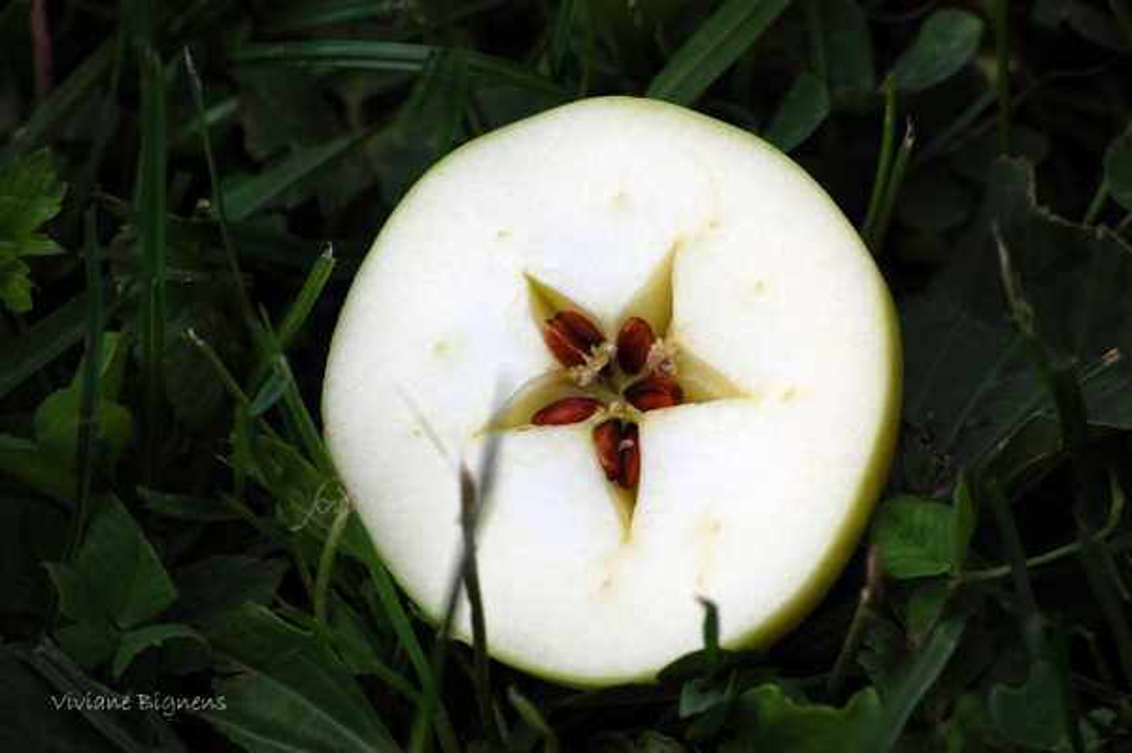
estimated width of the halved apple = 6.9 cm.
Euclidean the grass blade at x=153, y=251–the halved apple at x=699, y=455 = 7.5 cm.
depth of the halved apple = 21.4 cm.
